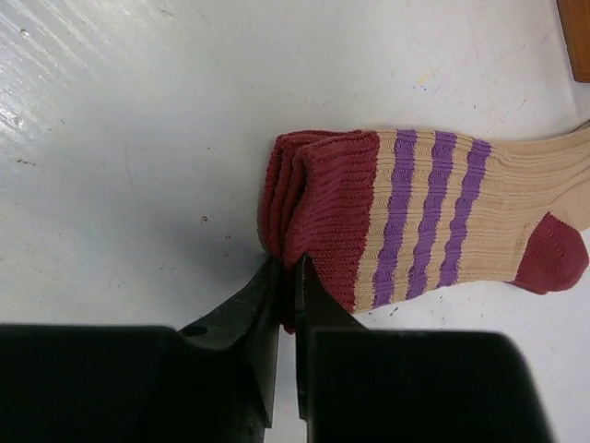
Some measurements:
- Give me the range from the camera to the table at pixel (139, 138). A rough figure will do.
- 113 millimetres
- Give me the range from the camera to the striped sock at pixel (433, 212). A rough figure will do.
- 166 millimetres
- Give me the range from the camera to pixel (230, 328). A rough figure will do.
- 76 millimetres
- Give me the range from the camera to pixel (286, 216). A rough figure will do.
- 134 millimetres
